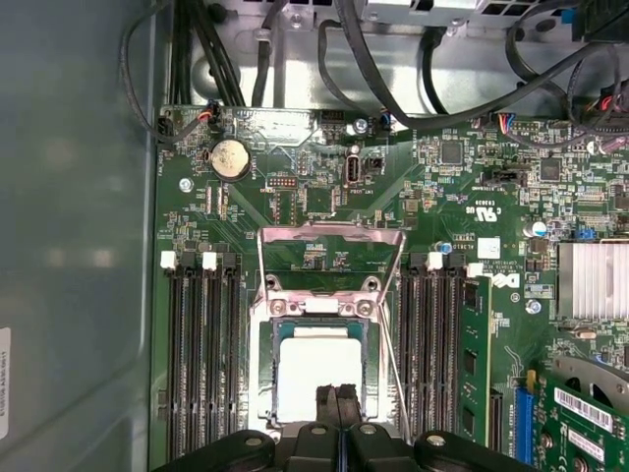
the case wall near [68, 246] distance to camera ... 5.3 in.
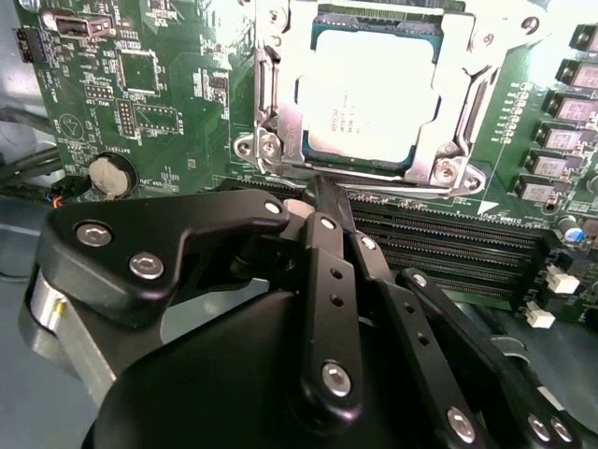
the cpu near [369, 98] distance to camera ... 5.1 in.
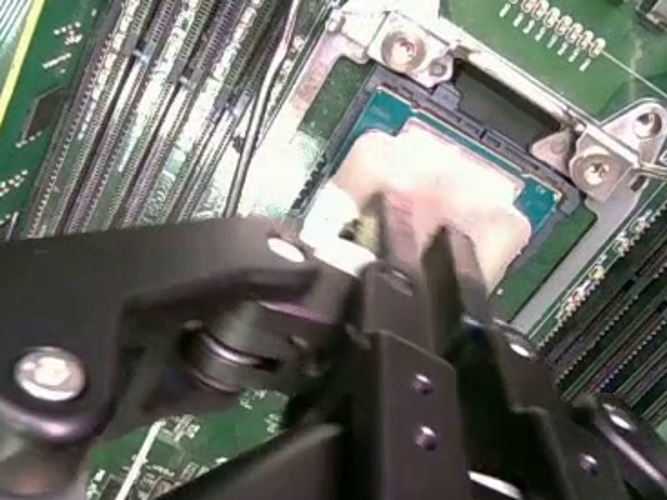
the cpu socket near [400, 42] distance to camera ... 5.5 in.
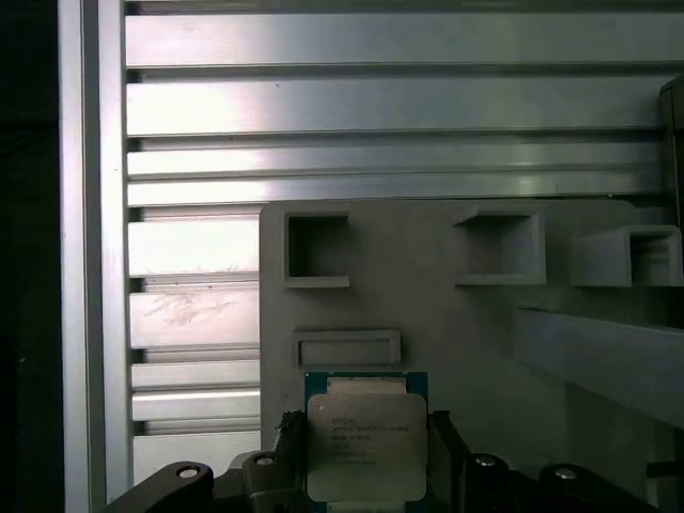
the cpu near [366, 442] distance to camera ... 5.9 in.
